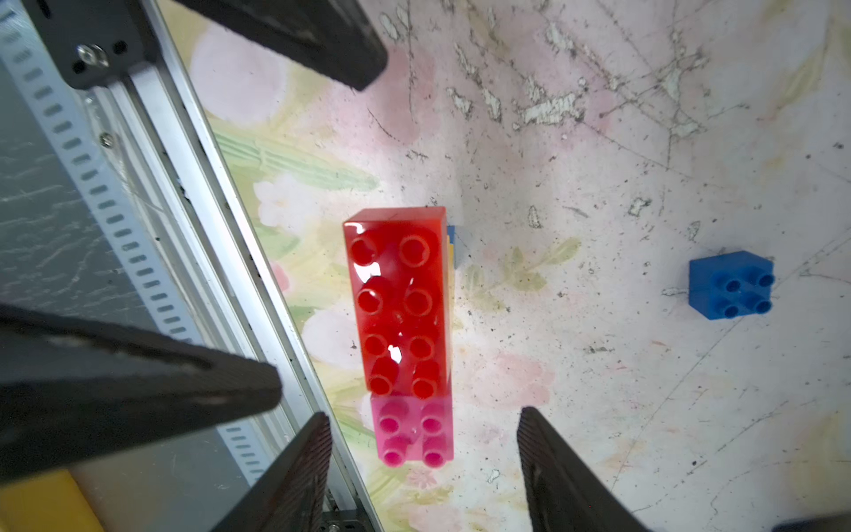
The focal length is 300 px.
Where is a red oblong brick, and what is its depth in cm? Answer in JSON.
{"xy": [397, 299], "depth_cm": 9.9}
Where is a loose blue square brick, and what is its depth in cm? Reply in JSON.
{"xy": [729, 285], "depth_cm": 17.9}
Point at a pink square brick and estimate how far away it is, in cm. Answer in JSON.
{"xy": [411, 432], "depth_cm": 11.5}
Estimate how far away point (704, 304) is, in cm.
18.9
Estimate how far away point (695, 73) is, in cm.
16.3
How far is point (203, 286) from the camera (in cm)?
25.0
